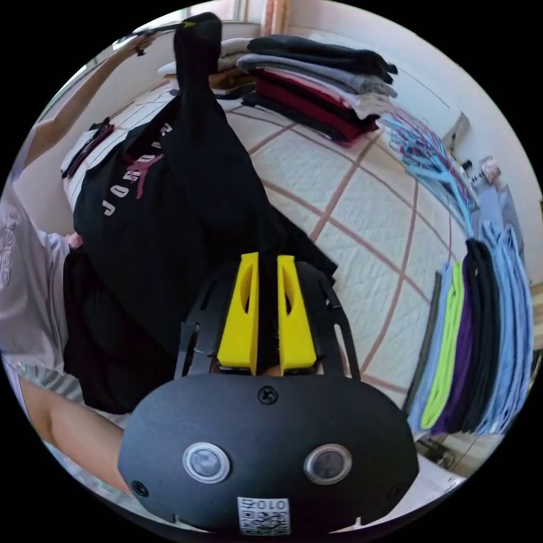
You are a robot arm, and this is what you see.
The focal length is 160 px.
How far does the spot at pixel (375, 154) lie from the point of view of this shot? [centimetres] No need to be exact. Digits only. 25
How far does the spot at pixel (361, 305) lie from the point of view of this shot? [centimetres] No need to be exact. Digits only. 18
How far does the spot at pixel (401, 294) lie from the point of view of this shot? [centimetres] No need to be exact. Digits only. 19
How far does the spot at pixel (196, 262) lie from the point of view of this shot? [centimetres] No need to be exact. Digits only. 17
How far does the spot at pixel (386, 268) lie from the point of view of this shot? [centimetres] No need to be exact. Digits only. 19
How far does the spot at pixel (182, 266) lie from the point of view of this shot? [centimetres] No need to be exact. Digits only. 17
